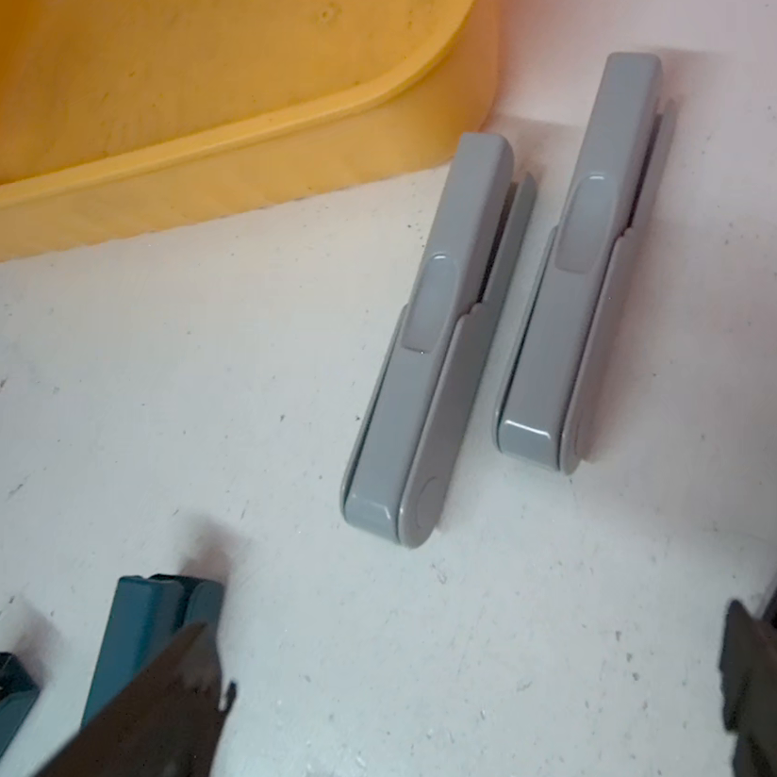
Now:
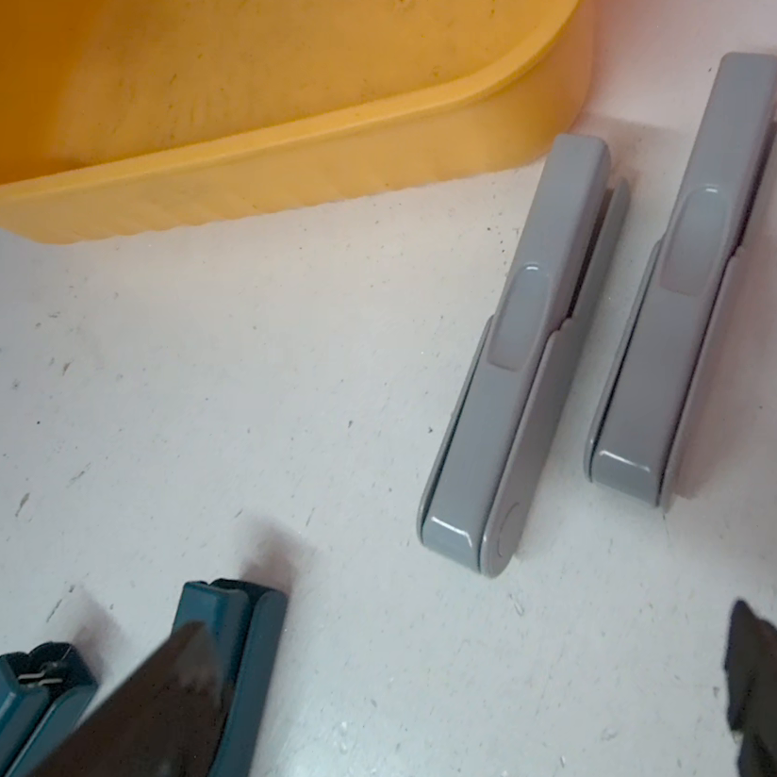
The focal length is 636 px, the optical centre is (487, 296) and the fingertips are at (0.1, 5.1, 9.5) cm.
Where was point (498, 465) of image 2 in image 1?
[413, 442]
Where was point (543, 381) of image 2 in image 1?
[454, 361]
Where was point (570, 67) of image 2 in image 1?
[473, 70]
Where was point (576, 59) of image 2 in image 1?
[480, 63]
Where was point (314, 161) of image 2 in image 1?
[238, 167]
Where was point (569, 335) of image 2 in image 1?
[479, 318]
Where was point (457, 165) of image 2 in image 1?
[376, 167]
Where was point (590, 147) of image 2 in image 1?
[492, 143]
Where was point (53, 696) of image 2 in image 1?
out of view
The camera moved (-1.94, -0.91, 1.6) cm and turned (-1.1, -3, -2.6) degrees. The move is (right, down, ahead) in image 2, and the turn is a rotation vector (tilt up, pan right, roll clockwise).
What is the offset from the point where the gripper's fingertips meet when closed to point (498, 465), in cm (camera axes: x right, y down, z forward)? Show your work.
Match in image 1: (413, 442)
Lens distortion: small
Corrected for the turn = (413, 442) rotated by (1.1, 3, 2.6) degrees = (441, 426)
Parallax in x = 441 - 498 = -57 px
Pixels from centre = 441 - 487 = -46 px
Depth = (focal length * move right - pixels from centre * move ahead) / parallax = (636 * (-1.94) - (-46) * 1.6) / (-57) = (-1233.84 - (-73.6)) / (-57) = -1160.24 / (-57) = 20.4 cm
Right of the camera: about 0.4 cm
Down from the camera: about 5.1 cm
Offset = (right, down, depth) - fingertips = (0.4, 5.1, 20.4) - (0.1, 5.1, 9.5) = (0.3, 0.0, 10.9) cm
Between the fingers? no
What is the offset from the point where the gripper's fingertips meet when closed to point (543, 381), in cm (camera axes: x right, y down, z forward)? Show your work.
Match in image 1: (454, 361)
Lens distortion: small
Corrected for the turn = (454, 361) rotated by (1.1, 3, 2.6) degrees = (485, 348)
Parallax in x = 485 - 543 = -58 px
Pixels from centre = 485 - 487 = -2 px
Depth = (focal length * move right - pixels from centre * move ahead) / parallax = (636 * (-1.94) - (-2) * 1.6) / (-58) = (-1233.84 - (-3.2)) / (-58) = -1230.64 / (-58) = 21.2 cm
Right of the camera = (x - centre x) * depth / focal length = (543 - 487) * 21.2 / 636 = 1.9 cm
Down from the camera = (y - centre y) * depth / focal length = (381 - 296) * 21.2 / 636 = 2.8 cm
Offset = (right, down, depth) - fingertips = (1.9, 2.8, 21.2) - (0.1, 5.1, 9.5) = (1.8, -2.3, 11.7) cm
Between the fingers? no
